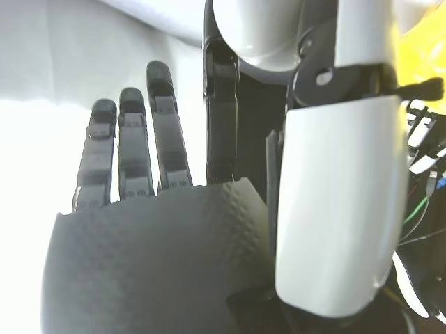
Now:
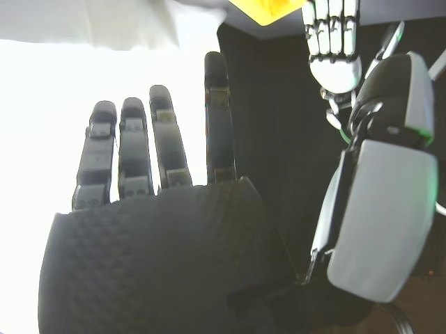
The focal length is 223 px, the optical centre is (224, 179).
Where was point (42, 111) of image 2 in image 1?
out of view
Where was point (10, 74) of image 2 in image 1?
out of view
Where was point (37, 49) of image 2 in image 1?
out of view
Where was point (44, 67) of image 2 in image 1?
out of view
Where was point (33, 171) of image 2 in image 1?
out of view
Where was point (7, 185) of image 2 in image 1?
out of view
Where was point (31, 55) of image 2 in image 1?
out of view
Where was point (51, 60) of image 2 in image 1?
out of view
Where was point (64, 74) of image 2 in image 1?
out of view
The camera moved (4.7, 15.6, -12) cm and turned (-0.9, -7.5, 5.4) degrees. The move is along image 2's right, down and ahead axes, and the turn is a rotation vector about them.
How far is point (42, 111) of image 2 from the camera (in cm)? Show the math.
Same point in image 1: out of view, so can't triangulate
Depth ≈ 36.3 cm
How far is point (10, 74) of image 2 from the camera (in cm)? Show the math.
Same point in image 1: out of view, so can't triangulate
Depth ≈ 31.6 cm
